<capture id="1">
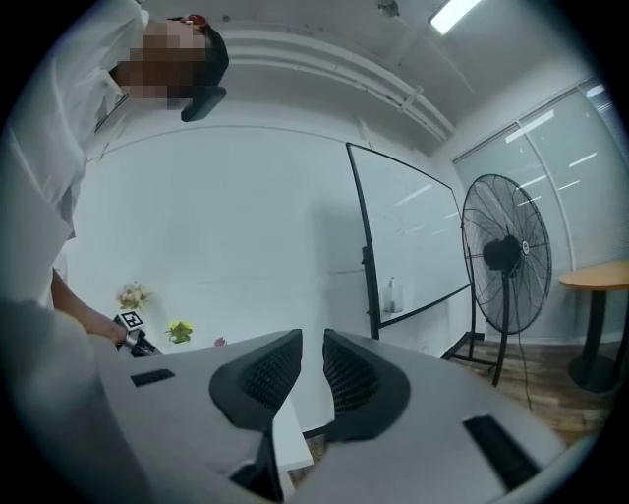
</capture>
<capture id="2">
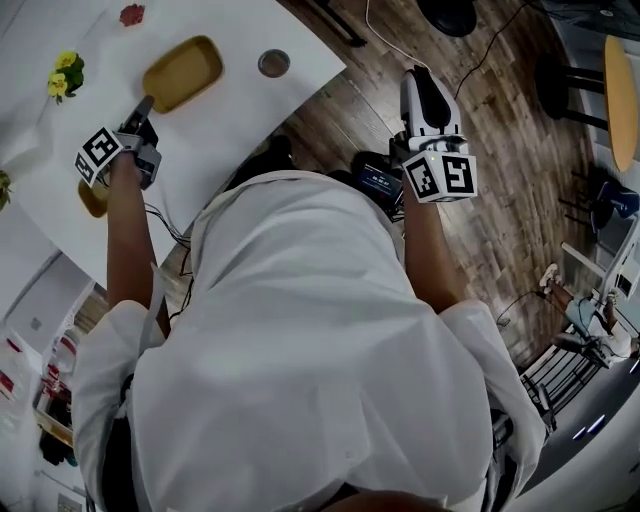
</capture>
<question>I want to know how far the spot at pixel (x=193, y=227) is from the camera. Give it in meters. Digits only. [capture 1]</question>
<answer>0.637</answer>
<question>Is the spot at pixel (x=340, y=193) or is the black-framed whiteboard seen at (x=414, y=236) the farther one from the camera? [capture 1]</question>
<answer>spot at pixel (x=340, y=193)</answer>
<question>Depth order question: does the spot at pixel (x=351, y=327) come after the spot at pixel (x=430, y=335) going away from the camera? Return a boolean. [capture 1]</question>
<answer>false</answer>
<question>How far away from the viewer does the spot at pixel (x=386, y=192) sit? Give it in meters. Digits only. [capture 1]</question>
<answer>0.691</answer>
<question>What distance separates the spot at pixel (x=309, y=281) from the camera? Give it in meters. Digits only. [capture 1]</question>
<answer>0.793</answer>
